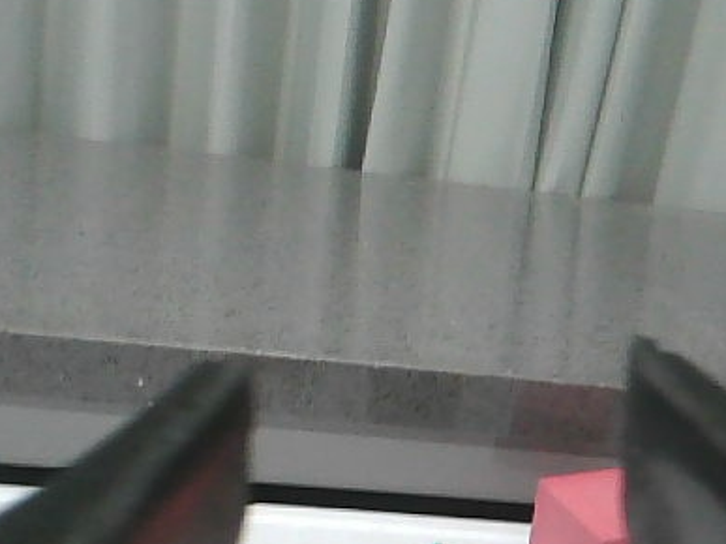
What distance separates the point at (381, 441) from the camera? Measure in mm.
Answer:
568 mm
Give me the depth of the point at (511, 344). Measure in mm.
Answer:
604 mm
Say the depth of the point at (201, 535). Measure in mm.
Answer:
115 mm
